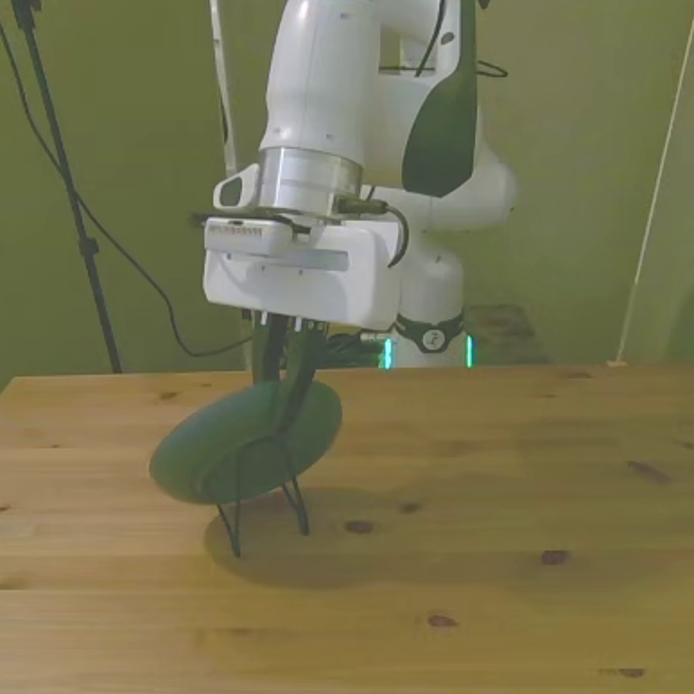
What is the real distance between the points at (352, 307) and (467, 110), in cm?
21.1
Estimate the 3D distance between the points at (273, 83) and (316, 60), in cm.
3.9
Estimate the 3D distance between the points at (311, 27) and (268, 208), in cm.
13.2
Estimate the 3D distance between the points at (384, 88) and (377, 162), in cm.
5.9
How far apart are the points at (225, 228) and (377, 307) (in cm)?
17.6
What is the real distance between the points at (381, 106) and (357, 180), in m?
0.09
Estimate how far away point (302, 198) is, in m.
0.53
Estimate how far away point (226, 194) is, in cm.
59.1
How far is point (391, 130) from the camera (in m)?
0.59
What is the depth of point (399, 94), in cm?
59.2
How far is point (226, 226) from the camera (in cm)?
60.4
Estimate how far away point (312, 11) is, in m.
0.52
